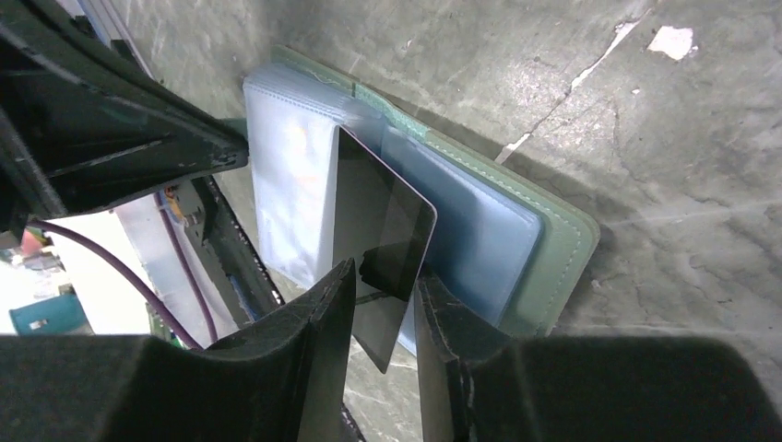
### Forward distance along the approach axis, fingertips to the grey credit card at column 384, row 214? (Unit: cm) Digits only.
0.5

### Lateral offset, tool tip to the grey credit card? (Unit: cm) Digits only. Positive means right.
0.1

